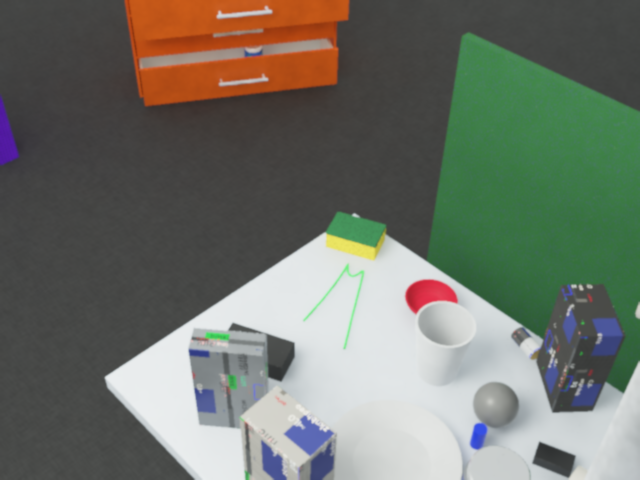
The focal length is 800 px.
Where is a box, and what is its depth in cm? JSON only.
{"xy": [227, 374], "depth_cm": 108.0}
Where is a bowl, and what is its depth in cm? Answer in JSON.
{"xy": [428, 294], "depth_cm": 136.1}
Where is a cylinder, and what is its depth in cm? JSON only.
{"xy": [478, 436], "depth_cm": 112.8}
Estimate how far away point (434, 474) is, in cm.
111.4
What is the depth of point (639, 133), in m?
1.317
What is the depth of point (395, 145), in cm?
268.7
